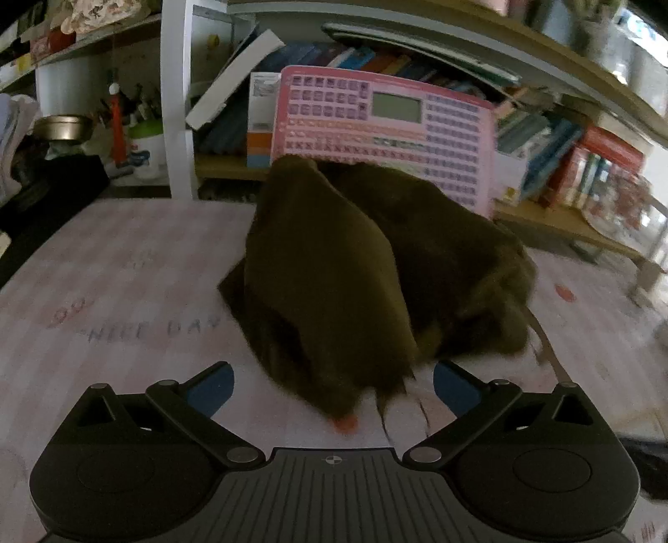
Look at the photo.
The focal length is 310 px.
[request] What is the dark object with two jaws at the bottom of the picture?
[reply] A robot gripper
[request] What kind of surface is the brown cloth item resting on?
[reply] It is resting on a pale pink checked cloth with printed words.
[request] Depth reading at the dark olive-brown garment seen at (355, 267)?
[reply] 0.17 metres
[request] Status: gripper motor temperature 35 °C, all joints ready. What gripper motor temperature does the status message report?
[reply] The status message reports a gripper motor temperature of 35 °C.
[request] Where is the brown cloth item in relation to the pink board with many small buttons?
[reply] The brown cloth item is in front of the pink board, covering part of its lower edge.
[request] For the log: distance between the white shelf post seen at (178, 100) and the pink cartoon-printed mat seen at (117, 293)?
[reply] 0.26 metres
